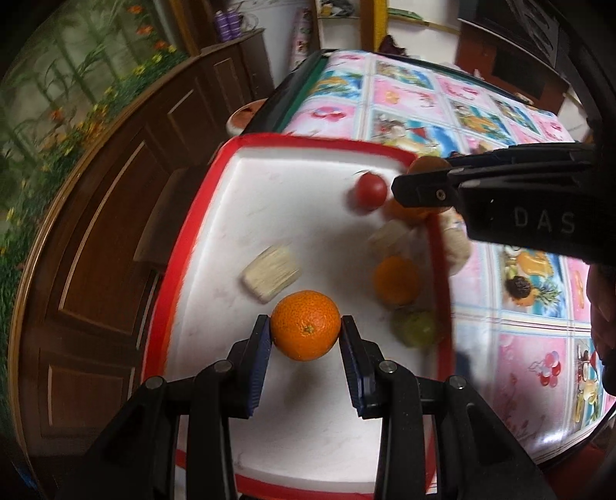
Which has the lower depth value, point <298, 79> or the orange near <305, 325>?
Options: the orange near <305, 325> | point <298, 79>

the orange near <305, 325>

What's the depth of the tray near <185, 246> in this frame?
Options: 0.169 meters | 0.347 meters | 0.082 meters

0.169 meters

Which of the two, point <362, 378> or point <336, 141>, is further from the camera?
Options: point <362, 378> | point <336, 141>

point <336, 141>

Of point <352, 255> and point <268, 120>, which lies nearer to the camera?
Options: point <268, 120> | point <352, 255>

point <352, 255>

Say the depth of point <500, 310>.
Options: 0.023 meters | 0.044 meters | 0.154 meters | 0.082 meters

0.154 meters

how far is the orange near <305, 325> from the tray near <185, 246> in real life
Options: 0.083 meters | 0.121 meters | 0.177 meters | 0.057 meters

0.121 meters

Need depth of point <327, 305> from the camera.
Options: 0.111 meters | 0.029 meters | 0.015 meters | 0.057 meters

0.111 meters

